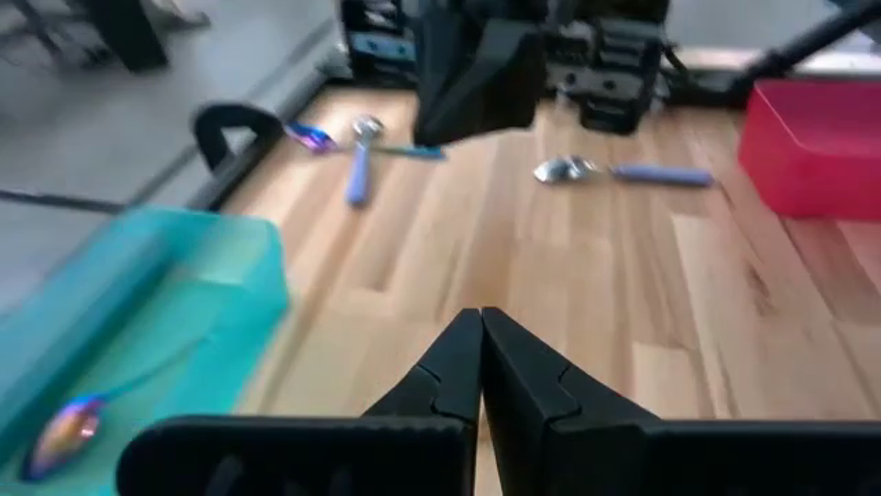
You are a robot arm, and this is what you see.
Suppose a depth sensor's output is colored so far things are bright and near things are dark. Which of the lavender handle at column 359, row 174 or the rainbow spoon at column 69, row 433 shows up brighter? the lavender handle
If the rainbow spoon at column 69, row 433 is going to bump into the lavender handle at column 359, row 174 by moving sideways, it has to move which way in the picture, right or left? right
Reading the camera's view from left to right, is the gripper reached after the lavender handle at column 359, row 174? yes
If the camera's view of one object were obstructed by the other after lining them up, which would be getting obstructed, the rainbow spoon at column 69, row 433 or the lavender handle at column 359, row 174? the lavender handle
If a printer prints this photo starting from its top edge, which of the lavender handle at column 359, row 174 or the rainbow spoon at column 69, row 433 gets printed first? the lavender handle
